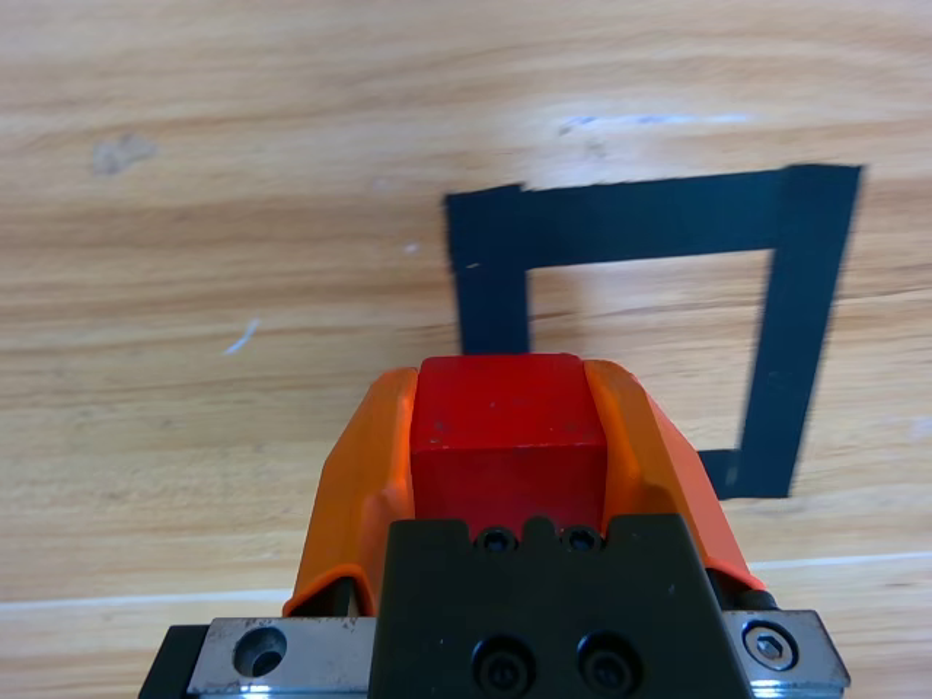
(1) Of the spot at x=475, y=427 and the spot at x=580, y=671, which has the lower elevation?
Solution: the spot at x=475, y=427
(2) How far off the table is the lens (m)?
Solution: ~0.144 meters
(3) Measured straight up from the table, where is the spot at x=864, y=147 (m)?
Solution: ~0.000 meters
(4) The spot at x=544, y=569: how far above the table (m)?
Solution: ~0.094 meters
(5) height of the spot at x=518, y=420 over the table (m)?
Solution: ~0.043 meters
